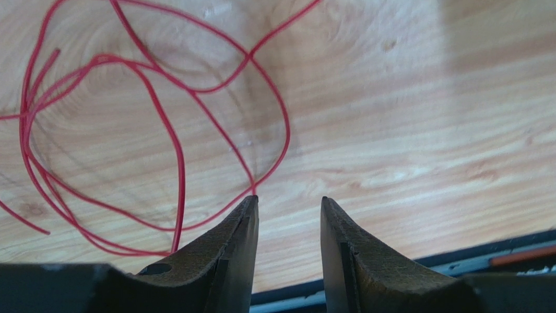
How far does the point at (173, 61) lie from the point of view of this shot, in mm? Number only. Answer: 152
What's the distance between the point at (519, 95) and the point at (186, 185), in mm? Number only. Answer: 176
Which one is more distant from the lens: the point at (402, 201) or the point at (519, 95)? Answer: point at (402, 201)
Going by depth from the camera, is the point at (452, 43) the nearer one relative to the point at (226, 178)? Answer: yep
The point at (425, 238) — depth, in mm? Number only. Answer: 210
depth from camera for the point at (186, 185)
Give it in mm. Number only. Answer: 190
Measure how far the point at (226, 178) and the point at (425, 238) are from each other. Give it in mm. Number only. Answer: 130
